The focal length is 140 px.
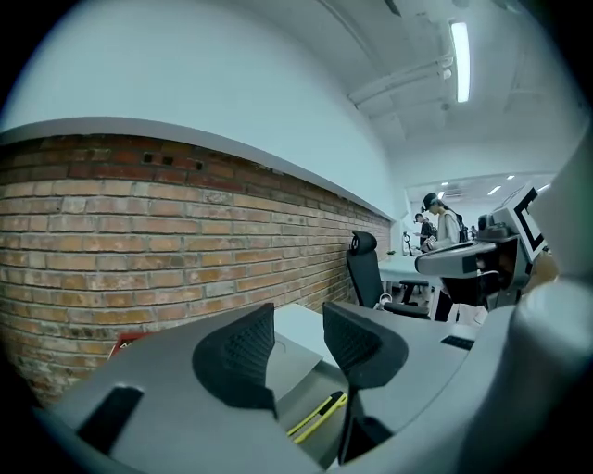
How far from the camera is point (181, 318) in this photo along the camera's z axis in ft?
1.142

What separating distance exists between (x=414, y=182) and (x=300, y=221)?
8.942ft

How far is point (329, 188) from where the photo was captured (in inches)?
33.41

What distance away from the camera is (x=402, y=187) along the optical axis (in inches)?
88.72

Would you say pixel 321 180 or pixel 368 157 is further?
pixel 368 157

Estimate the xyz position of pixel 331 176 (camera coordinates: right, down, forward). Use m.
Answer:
(0.191, -0.339, 0.749)

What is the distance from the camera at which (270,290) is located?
0.604 m

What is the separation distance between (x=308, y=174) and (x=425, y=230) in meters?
3.342

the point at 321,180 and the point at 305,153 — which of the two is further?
the point at 321,180

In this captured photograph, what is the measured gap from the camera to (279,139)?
1.641 ft

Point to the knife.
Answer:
(321, 416)

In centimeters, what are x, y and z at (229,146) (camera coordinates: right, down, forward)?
(-23.5, -30.7, 40.5)

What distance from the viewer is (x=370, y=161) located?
1.341 meters

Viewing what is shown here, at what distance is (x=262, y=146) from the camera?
17.69 inches

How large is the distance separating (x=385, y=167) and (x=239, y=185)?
8.088 ft

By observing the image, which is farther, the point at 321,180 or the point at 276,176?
the point at 321,180

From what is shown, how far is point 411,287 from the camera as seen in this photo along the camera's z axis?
0.914 m

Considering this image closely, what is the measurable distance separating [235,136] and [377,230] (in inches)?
74.93
